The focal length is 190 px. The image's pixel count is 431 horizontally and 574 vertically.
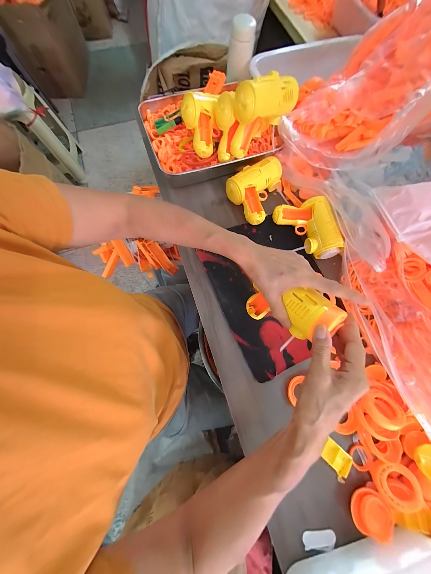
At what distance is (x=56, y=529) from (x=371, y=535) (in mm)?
419

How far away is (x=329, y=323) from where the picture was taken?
0.225m

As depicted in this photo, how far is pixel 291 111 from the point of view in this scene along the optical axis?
389mm

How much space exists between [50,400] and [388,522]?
48.3 cm

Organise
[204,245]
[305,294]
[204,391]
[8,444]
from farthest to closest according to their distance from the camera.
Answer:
[204,391] → [204,245] → [305,294] → [8,444]

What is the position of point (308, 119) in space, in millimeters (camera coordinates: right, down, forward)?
(196, -352, 394)

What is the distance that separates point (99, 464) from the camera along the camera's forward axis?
168 millimetres

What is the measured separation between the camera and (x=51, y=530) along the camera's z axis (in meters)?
0.132

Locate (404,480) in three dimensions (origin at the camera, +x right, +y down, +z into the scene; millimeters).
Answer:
(300, 307, 298)

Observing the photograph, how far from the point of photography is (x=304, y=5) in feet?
2.473

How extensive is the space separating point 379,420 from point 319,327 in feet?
0.753

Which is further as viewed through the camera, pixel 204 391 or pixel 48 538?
pixel 204 391

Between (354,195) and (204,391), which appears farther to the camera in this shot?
(204,391)

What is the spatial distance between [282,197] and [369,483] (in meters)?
0.572

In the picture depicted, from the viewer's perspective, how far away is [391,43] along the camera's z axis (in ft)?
1.113

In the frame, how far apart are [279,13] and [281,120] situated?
0.817m

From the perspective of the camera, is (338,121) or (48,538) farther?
(338,121)

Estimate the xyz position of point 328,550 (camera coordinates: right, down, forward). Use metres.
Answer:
(0.170, 0.397, 0.283)

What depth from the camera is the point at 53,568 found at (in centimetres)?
12.8

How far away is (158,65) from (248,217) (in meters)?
0.744

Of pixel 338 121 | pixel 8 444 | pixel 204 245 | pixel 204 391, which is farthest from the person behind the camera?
pixel 204 391

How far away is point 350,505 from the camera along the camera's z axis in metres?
0.291

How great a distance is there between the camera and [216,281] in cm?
39.1
